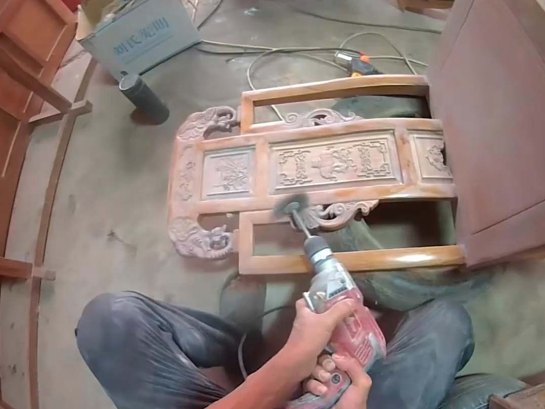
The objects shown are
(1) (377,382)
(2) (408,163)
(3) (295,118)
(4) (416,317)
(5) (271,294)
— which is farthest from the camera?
(5) (271,294)

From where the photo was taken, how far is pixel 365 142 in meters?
0.600

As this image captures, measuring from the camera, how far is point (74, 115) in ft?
3.222

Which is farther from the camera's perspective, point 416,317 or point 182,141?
point 182,141

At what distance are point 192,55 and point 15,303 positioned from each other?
1.164 metres

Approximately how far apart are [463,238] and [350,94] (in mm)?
390

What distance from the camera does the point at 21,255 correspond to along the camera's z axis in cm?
89.2

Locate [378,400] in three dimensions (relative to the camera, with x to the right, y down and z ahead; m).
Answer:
(0.175, 0.303, 0.400)

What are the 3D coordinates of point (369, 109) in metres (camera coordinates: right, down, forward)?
(0.221, -0.221, 0.667)

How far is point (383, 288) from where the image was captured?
21.73 inches

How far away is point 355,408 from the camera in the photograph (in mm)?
348

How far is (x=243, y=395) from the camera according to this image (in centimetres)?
33.2

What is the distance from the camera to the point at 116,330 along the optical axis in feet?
0.973

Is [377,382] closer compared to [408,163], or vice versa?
[377,382]

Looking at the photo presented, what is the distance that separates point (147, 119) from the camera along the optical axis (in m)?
0.947

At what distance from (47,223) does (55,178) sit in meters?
0.168

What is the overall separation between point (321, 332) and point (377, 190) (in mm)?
287

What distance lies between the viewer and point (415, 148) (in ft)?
1.879

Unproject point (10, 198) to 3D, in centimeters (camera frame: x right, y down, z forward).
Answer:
(-109.7, -6.0, 96.7)

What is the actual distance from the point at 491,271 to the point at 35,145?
1583 millimetres

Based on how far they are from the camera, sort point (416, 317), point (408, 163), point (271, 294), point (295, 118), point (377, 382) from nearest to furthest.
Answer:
point (377, 382) → point (416, 317) → point (408, 163) → point (295, 118) → point (271, 294)

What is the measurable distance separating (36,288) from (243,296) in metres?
0.768
